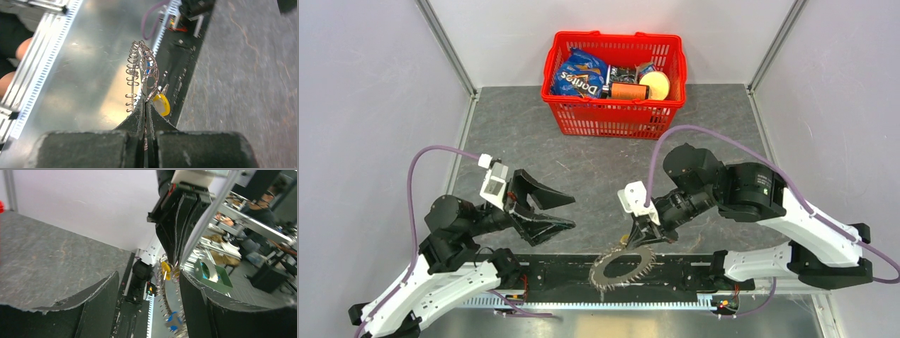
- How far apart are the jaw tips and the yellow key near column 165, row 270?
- 11.6 centimetres.
